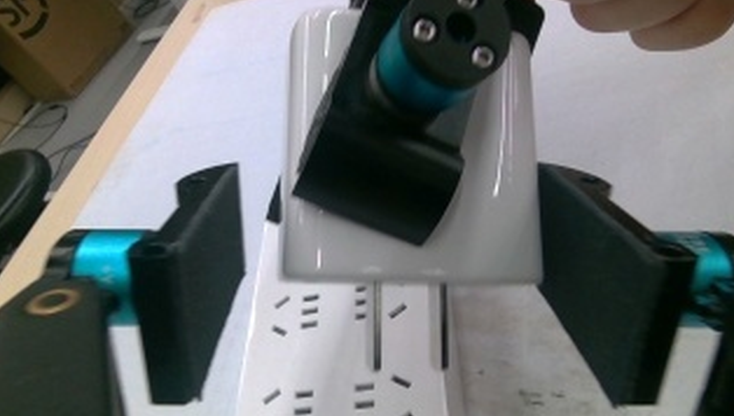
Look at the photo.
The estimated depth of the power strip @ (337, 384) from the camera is 19.6 centimetres.
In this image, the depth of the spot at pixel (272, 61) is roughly 41.9 centimetres.
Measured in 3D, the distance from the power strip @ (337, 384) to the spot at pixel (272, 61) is 30.2 centimetres.
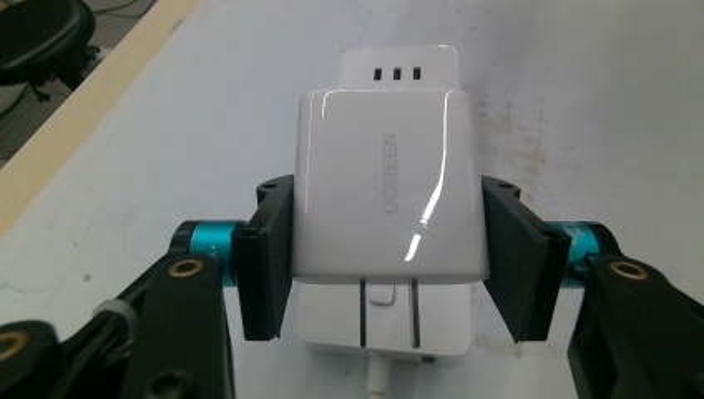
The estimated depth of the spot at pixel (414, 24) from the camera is 32.9 centimetres.
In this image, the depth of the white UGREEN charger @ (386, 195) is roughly 9.4 centimetres.
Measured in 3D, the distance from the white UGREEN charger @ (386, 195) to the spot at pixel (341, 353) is 12.7 centimetres.
